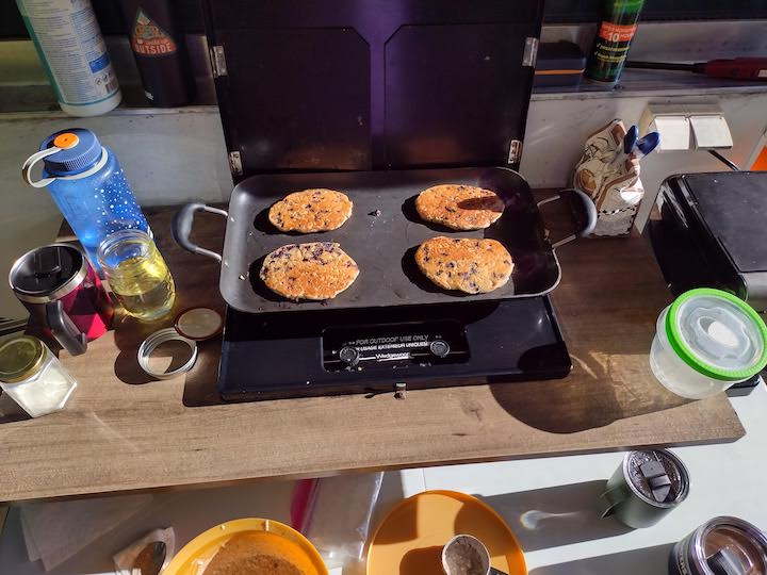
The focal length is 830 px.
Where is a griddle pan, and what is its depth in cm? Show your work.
Location: (374, 237)
Edges: (179, 241), (594, 218)
Apparent size = √((594 − 179)² + (241 − 218)²) = 416 px
Physical size ≈ 53.6 cm
Distance from the camera = focal length × physical size / apparent size = 830 × 53.6 / 416 = 106.9 cm
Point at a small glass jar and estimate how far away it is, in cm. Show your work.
Location: (137, 274)
Edges: (114, 233), (162, 316)
Apparent size = √((162 − 114)² + (316 − 233)²) = 96 px
Physical size ≈ 11.8 cm
Distance from the camera = focal length × physical size / apparent size = 830 × 11.8 / 96 = 102.0 cm
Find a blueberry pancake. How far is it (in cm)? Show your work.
Location: (309, 270)
Edges: (259, 274), (358, 269)
Apparent size = √((358 − 259)² + (274 − 269)²) = 99 px
Physical size ≈ 12.1 cm
Distance from the camera = focal length × physical size / apparent size = 830 × 12.1 / 99 = 101.4 cm
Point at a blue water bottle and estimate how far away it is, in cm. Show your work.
Location: (86, 187)
Edges: (50, 135), (117, 230)
Apparent size = √((117 − 50)² + (230 − 135)²) = 116 px
Physical size ≈ 14.2 cm
Distance from the camera = focal length × physical size / apparent size = 830 × 14.2 / 116 = 101.6 cm
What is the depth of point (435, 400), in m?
0.962
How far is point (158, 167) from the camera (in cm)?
117.0
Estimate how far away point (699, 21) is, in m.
1.185
